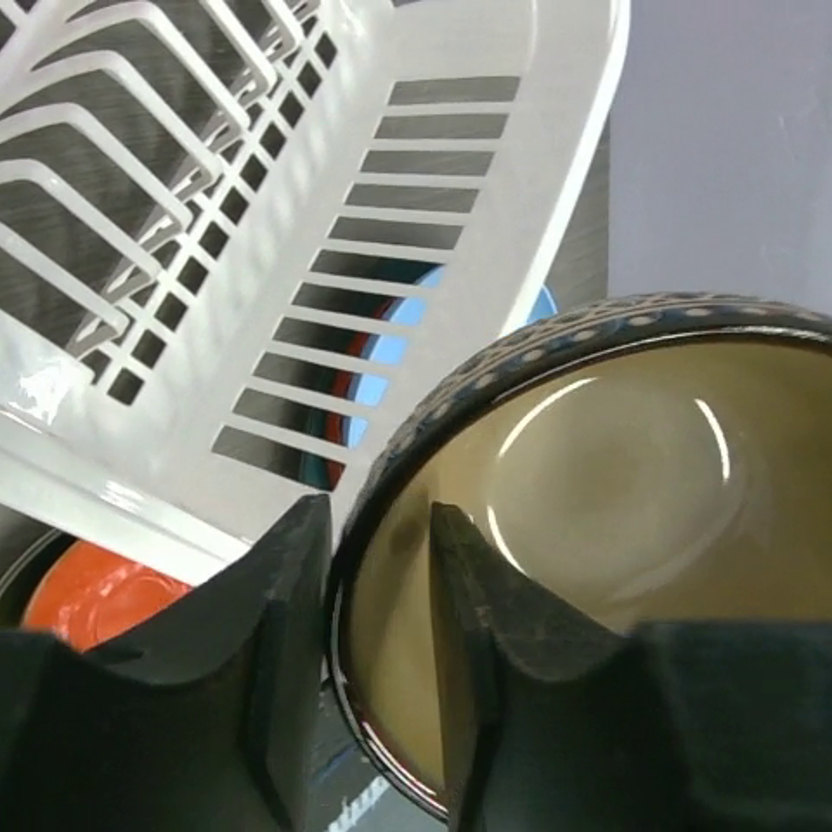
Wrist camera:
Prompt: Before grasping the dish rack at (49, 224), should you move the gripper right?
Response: no

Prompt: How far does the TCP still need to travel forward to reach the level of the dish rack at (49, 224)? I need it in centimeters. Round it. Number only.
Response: 17

